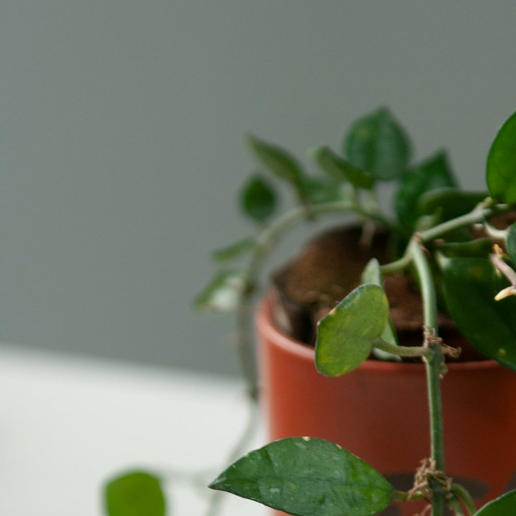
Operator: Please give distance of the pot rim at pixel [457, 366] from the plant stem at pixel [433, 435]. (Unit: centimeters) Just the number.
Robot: 3.4
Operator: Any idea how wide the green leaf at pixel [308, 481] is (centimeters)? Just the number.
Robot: 1.5
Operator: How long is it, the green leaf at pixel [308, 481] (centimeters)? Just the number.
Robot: 3.2
